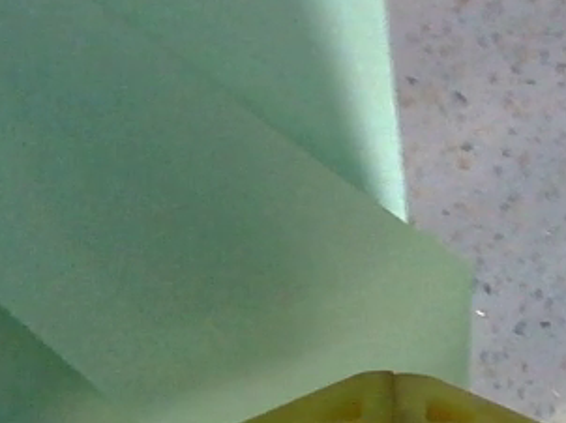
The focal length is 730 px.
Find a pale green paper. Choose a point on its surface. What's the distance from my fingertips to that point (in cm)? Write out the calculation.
Where the fingertips would meet: at (392, 416), depth ≈ 9.3 cm
Pale green paper: at (214, 279), depth ≈ 9.8 cm
Forward = object depth - fingertip depth = 9.8 - 9.3 = 0.5 cm
Right of the fingertips ≈ -2.4 cm
Down from the fingertips ≈ -1.7 cm
Distance = sqrt(forward^2 + right^2 + down^2) = sqrt(0.5^2 + (-2.4)^2 + (-1.7)^2) = 3.0 cm
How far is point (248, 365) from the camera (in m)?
0.104
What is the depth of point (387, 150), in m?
0.130
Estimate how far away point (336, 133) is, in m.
0.120
